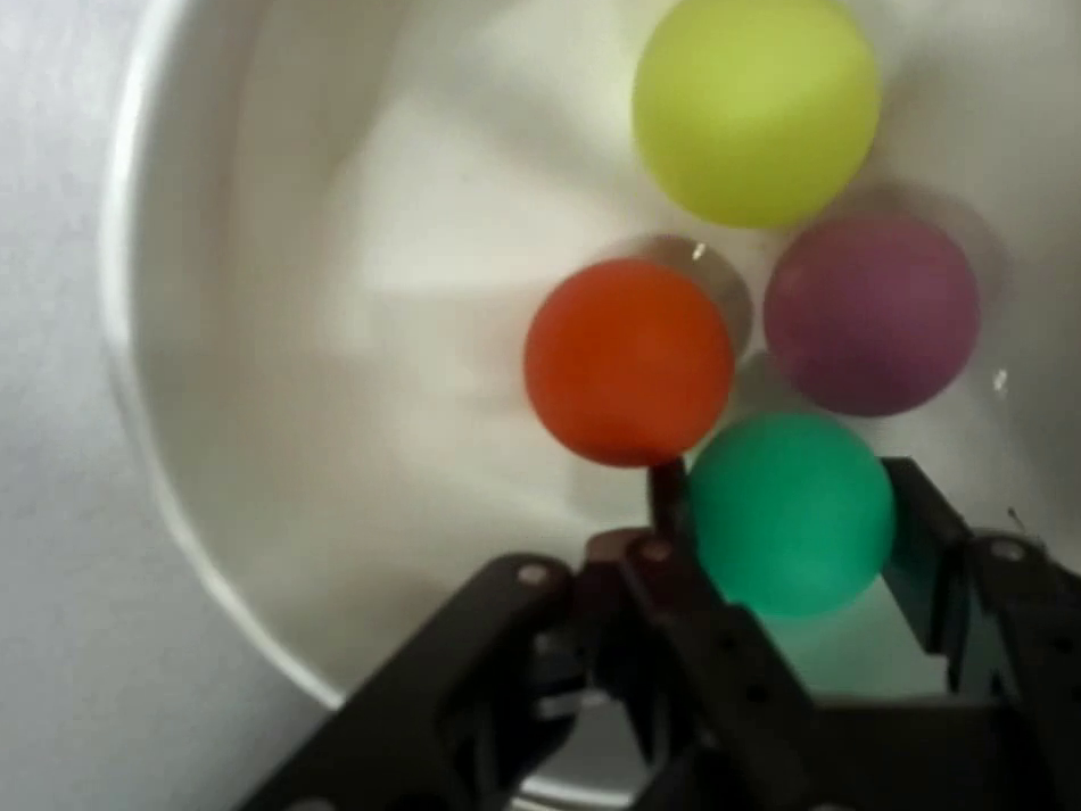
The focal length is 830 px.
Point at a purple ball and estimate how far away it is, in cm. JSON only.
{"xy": [871, 316], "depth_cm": 14.2}
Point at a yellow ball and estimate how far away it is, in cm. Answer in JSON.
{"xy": [754, 108], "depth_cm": 12.1}
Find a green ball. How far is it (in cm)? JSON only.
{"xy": [790, 518], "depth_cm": 13.8}
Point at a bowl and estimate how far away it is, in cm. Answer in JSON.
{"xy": [125, 323], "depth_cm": 9.3}
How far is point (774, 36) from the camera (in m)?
0.121
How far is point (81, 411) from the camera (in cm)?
18.0
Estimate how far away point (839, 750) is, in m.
0.078
